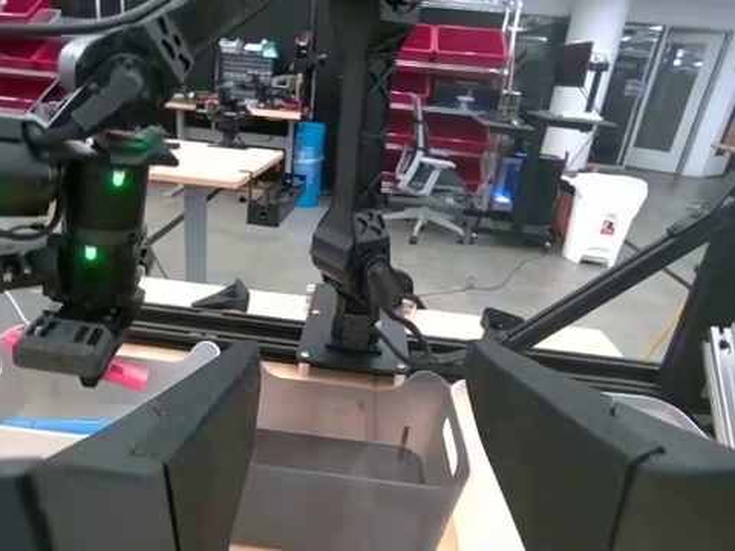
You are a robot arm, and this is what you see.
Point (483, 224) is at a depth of 152.8 in.
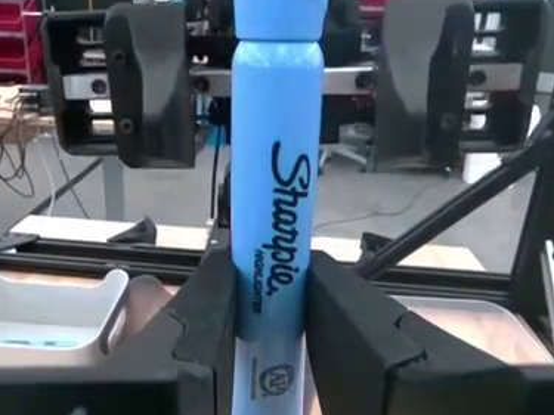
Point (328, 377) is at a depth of 3.3 in.
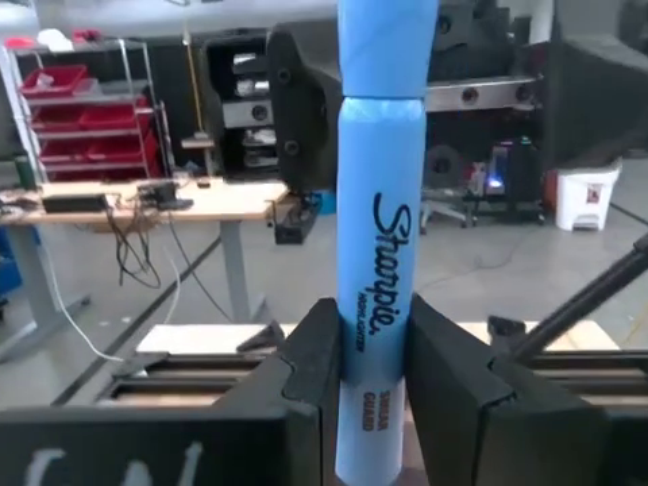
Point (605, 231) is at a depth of 134.2 in.
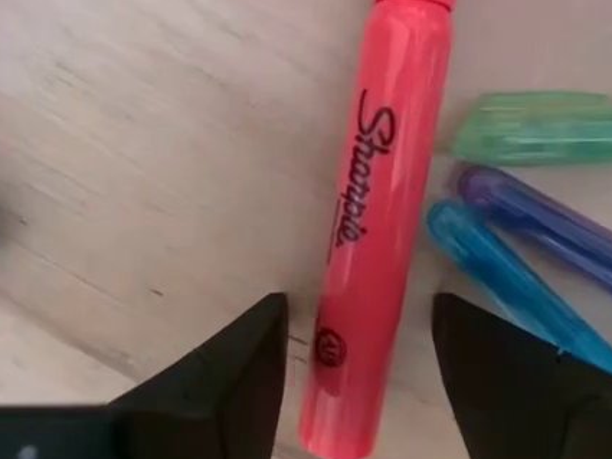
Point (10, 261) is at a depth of 4.4 in.
